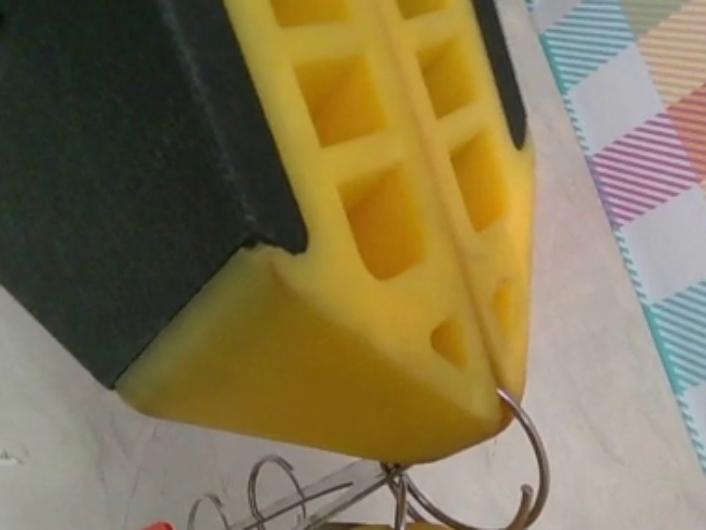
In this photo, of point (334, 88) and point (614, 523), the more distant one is point (614, 523).
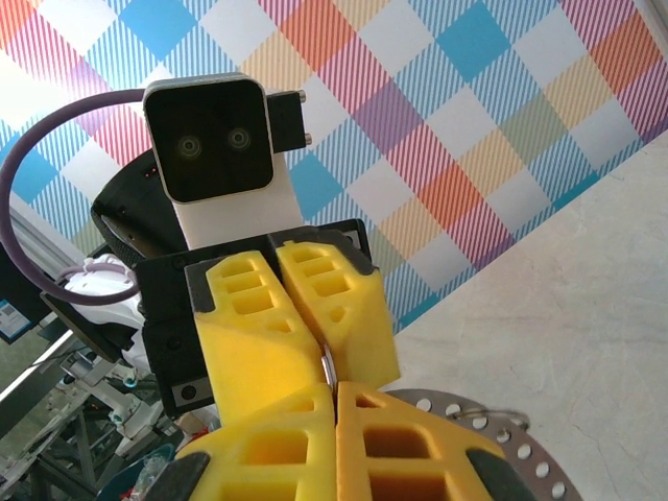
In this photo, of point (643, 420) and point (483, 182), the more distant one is point (483, 182).
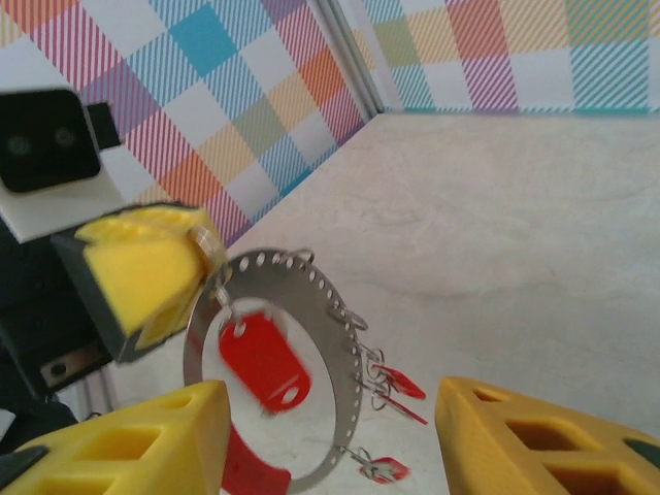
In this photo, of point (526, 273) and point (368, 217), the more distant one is point (368, 217).
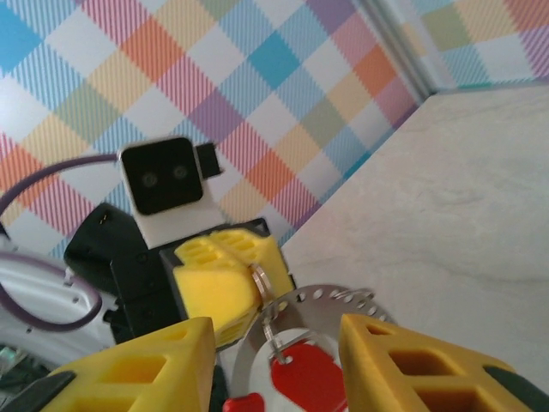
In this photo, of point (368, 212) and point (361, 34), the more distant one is point (361, 34).
